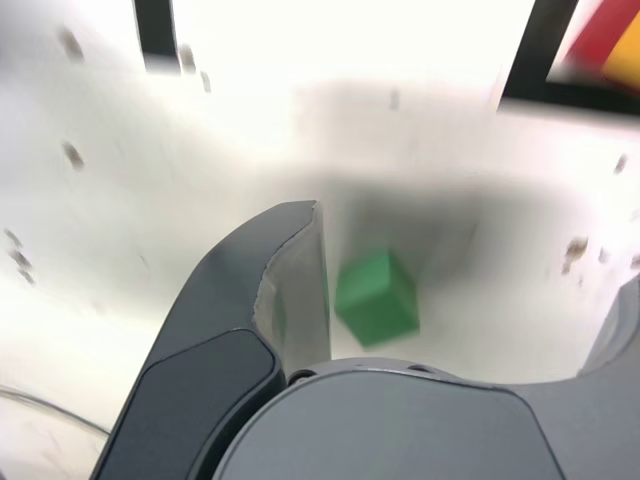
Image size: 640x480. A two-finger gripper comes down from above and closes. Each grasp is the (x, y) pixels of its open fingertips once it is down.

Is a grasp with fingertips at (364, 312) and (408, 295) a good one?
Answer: No

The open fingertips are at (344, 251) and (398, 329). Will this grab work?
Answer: Yes

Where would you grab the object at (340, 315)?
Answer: [[327, 318], [433, 256]]

